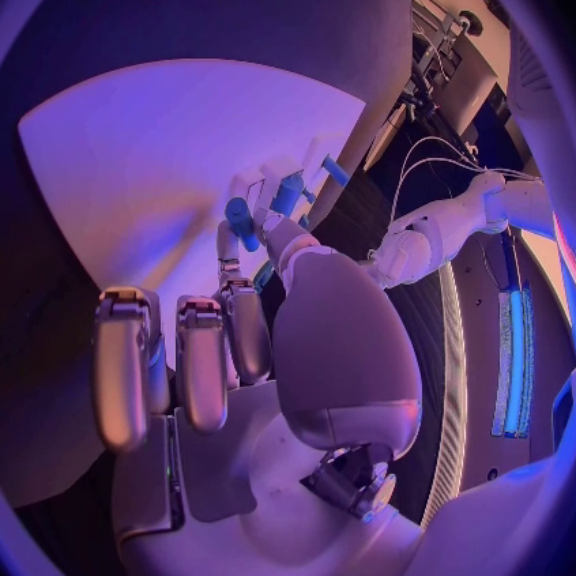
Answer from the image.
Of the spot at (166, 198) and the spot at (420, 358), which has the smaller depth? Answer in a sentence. Weighing the spot at (166, 198) against the spot at (420, 358) for camera distance, the nearer is the spot at (166, 198).
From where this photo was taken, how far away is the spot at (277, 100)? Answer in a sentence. The spot at (277, 100) sits 10.3 cm from the camera.
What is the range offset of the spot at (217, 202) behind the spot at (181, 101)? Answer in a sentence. The spot at (217, 202) sits deeper in the scene than the spot at (181, 101), by 7.1 cm.
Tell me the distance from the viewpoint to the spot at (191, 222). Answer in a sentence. The spot at (191, 222) has a depth from the camera of 11.5 cm.
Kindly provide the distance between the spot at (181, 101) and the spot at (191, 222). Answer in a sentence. The actual distance between the spot at (181, 101) and the spot at (191, 222) is close to 7.1 cm.
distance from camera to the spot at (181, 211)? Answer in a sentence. The spot at (181, 211) sits 10.1 cm from the camera.
